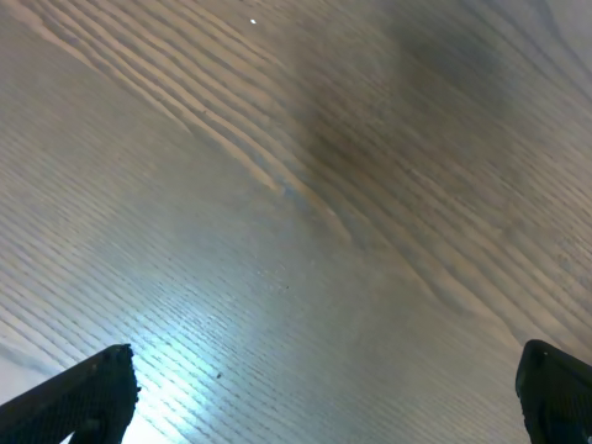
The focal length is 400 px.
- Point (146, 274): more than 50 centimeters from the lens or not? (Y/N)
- N
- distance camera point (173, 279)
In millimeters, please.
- ~280 millimeters
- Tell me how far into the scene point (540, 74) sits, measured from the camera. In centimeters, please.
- ~29.8 centimeters
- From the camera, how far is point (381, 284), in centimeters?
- ~28.5 centimeters
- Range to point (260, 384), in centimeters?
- ~27.8 centimeters
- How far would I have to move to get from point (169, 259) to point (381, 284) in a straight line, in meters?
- ~0.149 meters
